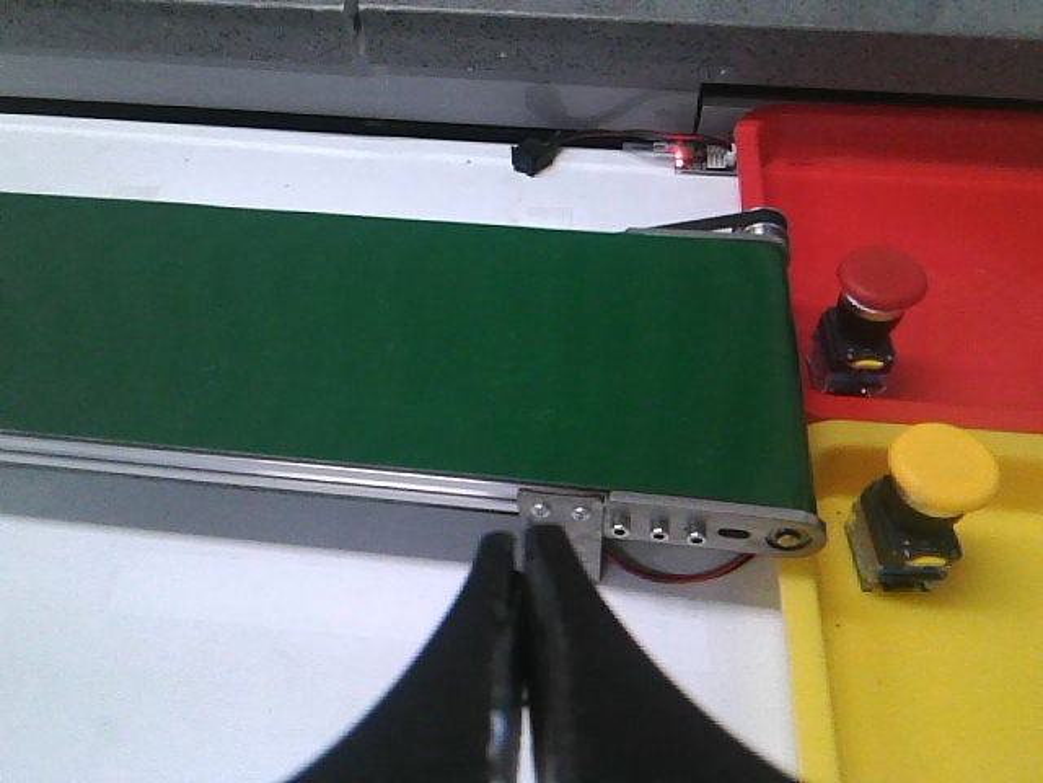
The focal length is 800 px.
<question>the yellow button at pixel <947, 473> how wide
[centimeters] No need to be exact. Spell it out.</question>
<answer>four centimetres</answer>
<question>What's the z-distance of the red tray at pixel <939, 186> from the camera, in centimeters? No need to be exact. Spell it out.</question>
<answer>fifty centimetres</answer>
<question>the yellow button at pixel <947, 473> vs the red button at pixel <882, 278>, which is further away</question>
<answer>the red button</answer>
